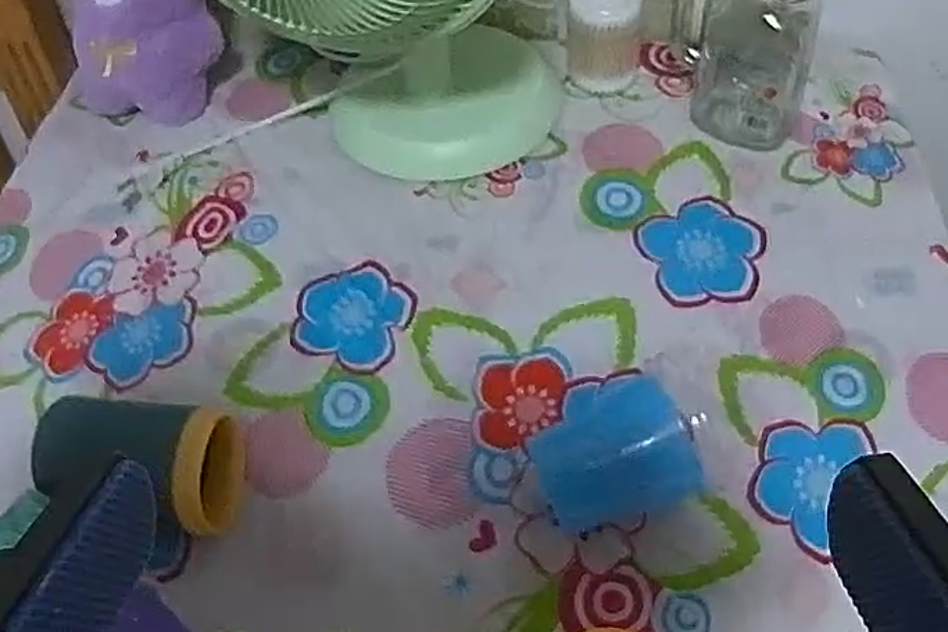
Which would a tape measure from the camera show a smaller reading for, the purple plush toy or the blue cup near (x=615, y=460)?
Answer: the blue cup
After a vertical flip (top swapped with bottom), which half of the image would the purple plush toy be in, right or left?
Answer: left
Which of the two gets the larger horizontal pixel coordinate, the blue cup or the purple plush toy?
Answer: the blue cup
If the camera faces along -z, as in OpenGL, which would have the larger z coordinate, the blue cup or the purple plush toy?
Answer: the blue cup
